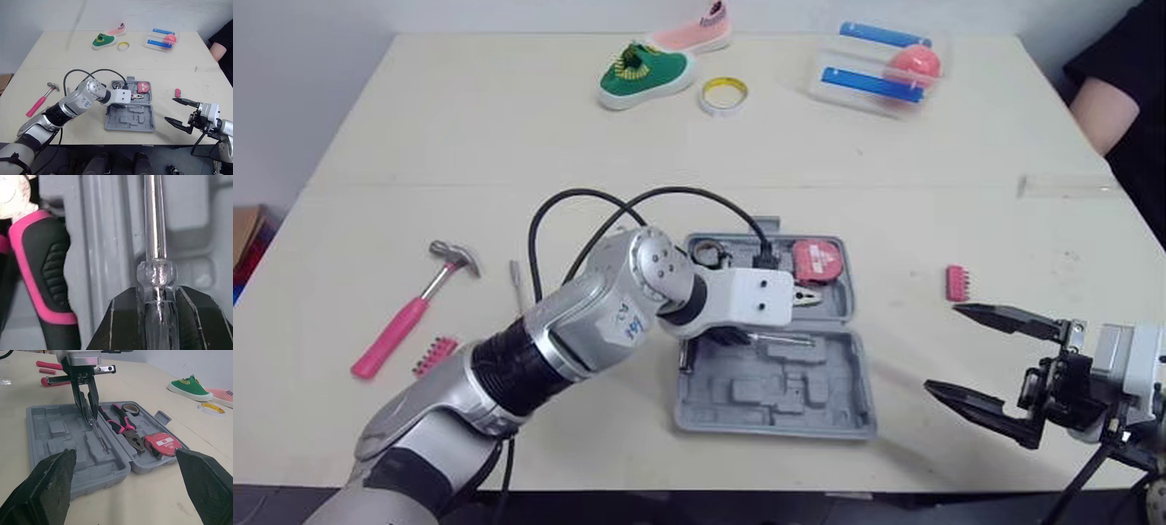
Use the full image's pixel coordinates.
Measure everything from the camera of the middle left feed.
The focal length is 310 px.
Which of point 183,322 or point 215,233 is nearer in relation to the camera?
point 183,322

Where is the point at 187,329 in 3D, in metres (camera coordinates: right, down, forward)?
(0.018, 0.017, 0.077)

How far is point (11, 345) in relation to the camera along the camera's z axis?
0.127 meters

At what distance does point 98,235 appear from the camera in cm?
11.8

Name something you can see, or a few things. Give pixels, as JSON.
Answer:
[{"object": "clear-handled screwdriver", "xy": [153, 203]}]

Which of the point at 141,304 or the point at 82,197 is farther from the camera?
the point at 82,197

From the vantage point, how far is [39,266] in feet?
0.377

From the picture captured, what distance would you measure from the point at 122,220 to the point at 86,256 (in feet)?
0.064

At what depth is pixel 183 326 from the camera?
8.3cm

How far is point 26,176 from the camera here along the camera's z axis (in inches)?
4.93

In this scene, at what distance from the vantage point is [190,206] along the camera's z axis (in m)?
0.110

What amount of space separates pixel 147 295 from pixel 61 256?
0.037m

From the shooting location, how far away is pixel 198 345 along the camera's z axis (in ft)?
0.218

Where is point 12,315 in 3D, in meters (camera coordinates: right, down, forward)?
(-0.042, 0.022, 0.129)

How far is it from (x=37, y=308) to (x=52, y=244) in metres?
0.024

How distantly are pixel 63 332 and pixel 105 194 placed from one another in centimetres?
5.4

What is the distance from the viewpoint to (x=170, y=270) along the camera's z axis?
0.336 feet

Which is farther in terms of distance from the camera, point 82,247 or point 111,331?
point 82,247
